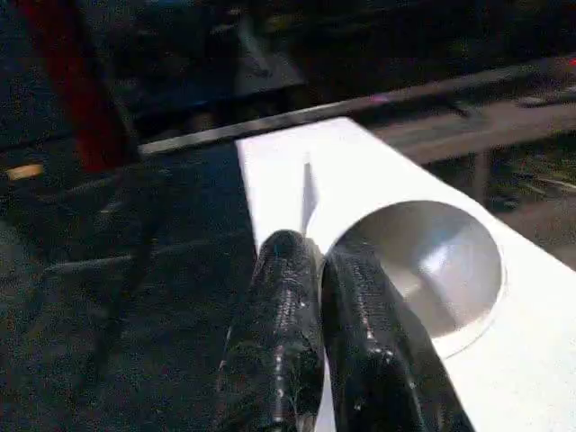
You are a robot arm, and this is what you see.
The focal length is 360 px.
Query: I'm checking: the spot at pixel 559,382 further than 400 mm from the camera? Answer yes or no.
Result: No.
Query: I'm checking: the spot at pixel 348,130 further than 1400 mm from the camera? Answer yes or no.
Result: No.
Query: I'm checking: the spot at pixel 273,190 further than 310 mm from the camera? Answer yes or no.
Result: Yes.
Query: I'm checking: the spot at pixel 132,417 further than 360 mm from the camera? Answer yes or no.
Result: No.
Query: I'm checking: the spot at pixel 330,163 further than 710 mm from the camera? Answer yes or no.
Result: No.
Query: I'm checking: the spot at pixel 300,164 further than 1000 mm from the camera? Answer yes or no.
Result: No.
